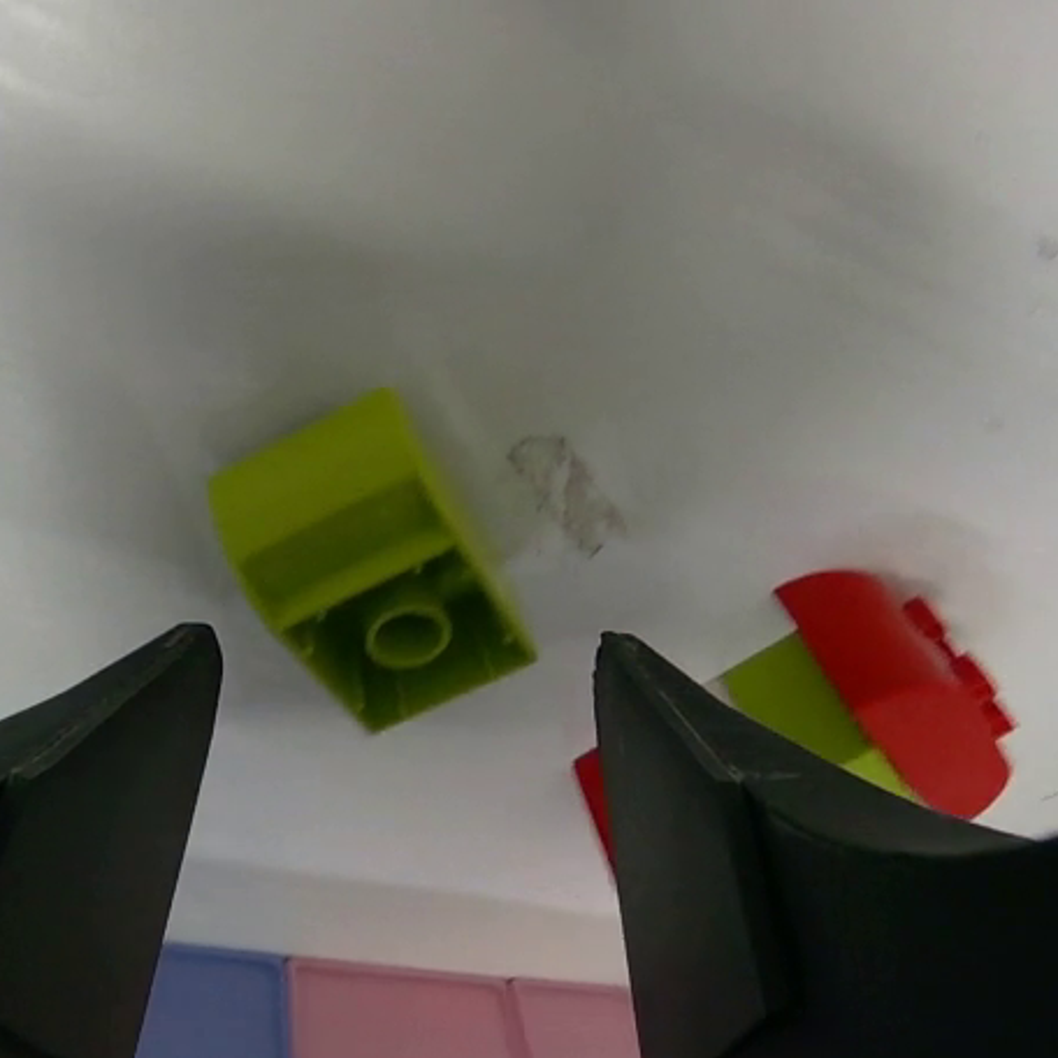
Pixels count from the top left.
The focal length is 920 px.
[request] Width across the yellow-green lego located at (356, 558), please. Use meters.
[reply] 0.032 meters
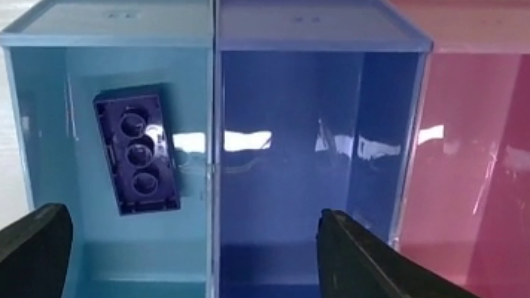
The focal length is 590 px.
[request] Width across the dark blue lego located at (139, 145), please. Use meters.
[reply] 0.033 meters
